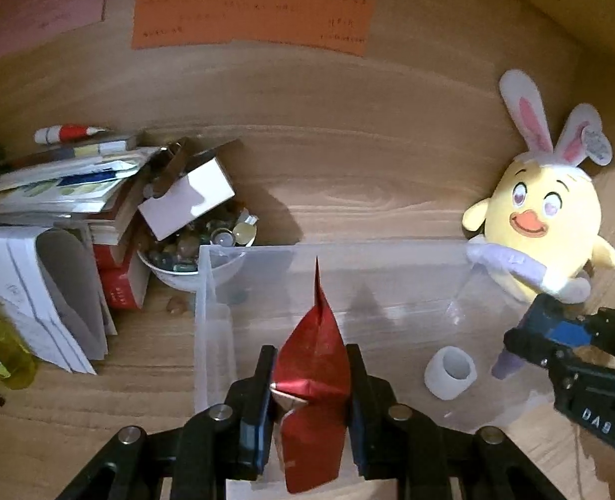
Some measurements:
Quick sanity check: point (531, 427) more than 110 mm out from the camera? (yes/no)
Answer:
Yes.
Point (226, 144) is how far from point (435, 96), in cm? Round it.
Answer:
22 cm.
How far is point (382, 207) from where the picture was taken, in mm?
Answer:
353 mm.
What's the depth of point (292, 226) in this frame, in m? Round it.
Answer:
0.34 m.
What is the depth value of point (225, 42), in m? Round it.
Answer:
0.21 m.
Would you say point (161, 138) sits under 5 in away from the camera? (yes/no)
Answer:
No.
